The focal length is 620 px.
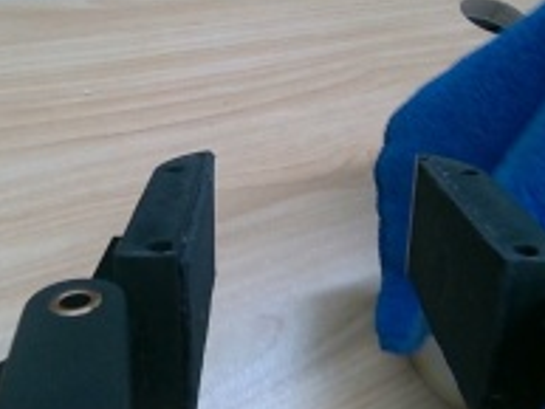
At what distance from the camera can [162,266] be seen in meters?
0.075

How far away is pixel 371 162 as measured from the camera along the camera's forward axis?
29.9cm

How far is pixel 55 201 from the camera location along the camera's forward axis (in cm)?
24.8

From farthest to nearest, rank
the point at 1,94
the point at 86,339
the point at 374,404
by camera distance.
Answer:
the point at 1,94, the point at 374,404, the point at 86,339

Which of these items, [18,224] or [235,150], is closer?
[18,224]

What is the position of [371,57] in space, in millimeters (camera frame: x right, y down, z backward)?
(58, -87, -360)

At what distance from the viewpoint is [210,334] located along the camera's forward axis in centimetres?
22.3

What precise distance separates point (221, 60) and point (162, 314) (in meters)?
0.270

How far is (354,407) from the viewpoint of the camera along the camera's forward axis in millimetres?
215

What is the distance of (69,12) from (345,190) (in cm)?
18.6

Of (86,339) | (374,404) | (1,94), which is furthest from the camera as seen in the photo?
(1,94)

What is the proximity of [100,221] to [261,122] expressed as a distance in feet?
0.323

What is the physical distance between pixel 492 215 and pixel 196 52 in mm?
271

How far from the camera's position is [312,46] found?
35.6 centimetres

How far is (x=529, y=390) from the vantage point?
0.080 metres

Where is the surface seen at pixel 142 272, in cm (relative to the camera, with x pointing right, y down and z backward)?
(-1.6, 0.8, -7.5)

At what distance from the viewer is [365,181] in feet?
0.950

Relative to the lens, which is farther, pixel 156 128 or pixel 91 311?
pixel 156 128

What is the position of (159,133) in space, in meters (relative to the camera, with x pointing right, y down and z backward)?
(-0.053, -0.033, -0.285)

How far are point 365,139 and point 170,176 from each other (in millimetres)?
224

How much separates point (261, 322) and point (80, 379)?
6.84 inches

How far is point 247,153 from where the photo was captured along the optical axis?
287 mm

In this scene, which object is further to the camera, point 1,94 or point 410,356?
point 1,94
